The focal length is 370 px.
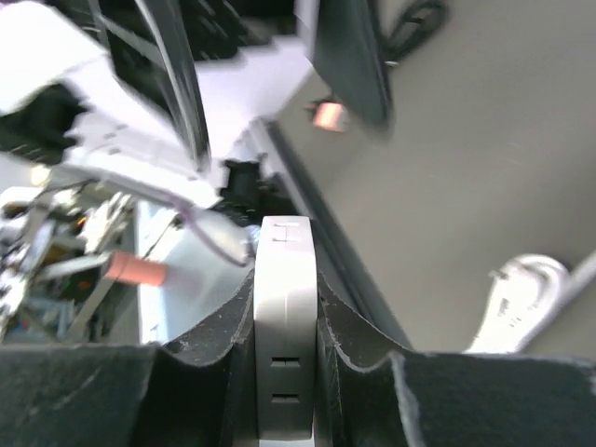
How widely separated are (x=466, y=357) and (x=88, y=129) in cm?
50.2

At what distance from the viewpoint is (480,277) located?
1.230 feet

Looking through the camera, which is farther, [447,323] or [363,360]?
[447,323]

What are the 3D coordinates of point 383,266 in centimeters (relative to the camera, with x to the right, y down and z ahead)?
(10.9, 5.1, 46.7)

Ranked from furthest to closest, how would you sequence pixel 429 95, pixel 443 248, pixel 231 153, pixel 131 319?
pixel 131 319, pixel 231 153, pixel 429 95, pixel 443 248

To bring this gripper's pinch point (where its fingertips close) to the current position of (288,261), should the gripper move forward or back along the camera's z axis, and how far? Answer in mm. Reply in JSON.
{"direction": "back", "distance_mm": 46}

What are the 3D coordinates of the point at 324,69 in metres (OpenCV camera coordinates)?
(0.014, -0.080, 0.185)

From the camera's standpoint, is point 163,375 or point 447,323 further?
point 447,323

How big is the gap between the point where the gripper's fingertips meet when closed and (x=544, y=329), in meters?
0.29

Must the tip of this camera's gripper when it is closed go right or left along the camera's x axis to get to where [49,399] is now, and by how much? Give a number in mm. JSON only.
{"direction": "left", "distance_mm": 18}

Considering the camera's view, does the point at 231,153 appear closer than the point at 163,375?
No

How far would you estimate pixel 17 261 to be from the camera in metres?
2.37

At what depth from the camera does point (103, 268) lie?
0.86 meters

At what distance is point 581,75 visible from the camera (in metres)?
0.36

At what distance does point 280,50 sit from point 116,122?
41.6 cm

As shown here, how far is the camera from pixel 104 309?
2996 mm

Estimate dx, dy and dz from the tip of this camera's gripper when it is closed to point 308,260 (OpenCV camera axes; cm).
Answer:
(0.7, -1.1, -4.4)

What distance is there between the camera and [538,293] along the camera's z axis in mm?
308

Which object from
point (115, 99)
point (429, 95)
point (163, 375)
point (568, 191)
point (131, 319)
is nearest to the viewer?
point (163, 375)

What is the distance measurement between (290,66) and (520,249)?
58.7 centimetres

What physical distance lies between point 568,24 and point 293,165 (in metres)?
0.43

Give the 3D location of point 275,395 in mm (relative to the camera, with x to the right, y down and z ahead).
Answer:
(-6, 48, 103)

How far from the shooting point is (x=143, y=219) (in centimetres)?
119.3

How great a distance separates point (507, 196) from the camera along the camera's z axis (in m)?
0.38

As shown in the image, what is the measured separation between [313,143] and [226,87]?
0.27 m

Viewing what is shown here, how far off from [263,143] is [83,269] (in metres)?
2.68

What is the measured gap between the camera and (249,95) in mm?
812
